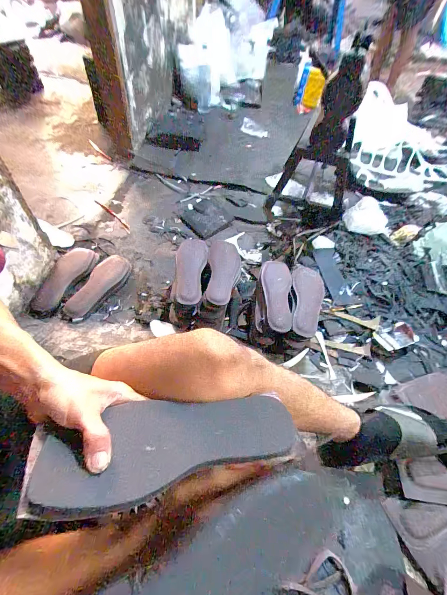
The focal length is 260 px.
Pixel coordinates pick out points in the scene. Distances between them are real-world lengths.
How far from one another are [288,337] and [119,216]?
0.82 meters

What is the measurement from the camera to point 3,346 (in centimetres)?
29.0

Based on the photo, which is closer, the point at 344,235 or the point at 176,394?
the point at 176,394

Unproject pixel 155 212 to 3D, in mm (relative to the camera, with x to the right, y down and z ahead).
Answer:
(-279, -351, 1075)

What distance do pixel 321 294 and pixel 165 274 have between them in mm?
504

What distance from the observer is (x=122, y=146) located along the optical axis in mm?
1475

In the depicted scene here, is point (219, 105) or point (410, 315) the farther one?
point (219, 105)

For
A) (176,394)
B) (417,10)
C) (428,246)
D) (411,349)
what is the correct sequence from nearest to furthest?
(176,394), (411,349), (428,246), (417,10)

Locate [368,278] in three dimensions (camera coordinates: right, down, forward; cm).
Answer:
(48.3, -6.4, 87.1)

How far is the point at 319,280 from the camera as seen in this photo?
0.73 metres

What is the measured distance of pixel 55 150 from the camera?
1422 millimetres

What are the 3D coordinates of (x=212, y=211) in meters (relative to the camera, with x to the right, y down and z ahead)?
(-0.046, -0.361, 1.095)

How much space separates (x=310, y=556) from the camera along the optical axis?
1.481 feet

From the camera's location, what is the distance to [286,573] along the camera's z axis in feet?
1.43

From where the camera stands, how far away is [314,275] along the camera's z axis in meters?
0.74

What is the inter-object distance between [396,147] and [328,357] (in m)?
1.37

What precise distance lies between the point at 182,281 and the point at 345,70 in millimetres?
763

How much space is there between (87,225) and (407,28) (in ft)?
6.99

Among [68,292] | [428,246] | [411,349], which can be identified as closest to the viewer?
[411,349]

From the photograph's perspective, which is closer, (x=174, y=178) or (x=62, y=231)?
(x=62, y=231)

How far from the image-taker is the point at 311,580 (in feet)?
1.42

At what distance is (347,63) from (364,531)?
109.0cm

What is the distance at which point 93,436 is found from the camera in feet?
0.77
